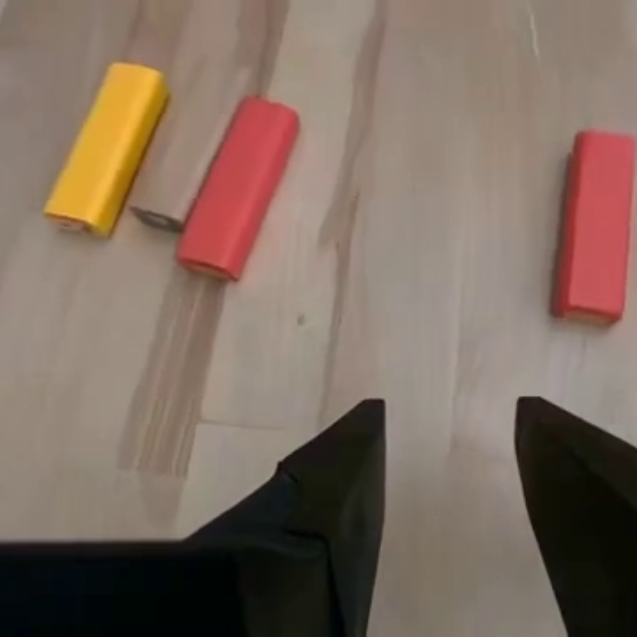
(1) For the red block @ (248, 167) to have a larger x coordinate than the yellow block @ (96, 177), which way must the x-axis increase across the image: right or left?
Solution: right
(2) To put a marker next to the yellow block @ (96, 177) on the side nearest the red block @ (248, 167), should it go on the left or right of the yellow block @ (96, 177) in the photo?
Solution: right
